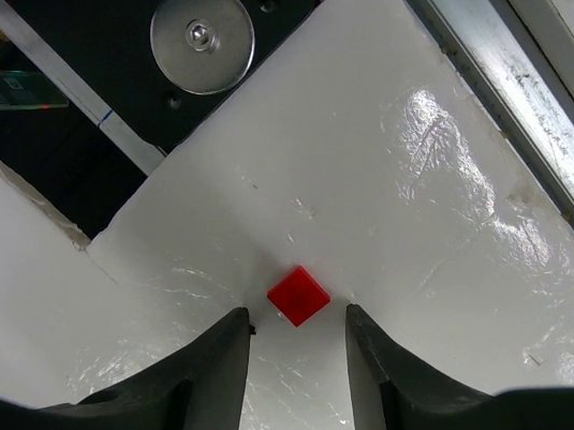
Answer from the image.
Which side of the round metal disc, left or right in the camera view, faces away from the tiny red lego chip @ (x=299, y=297)?
Left.
Which has fewer pixel columns between it and the image's right edge: the round metal disc or the tiny red lego chip @ (x=299, y=297)?
The tiny red lego chip.
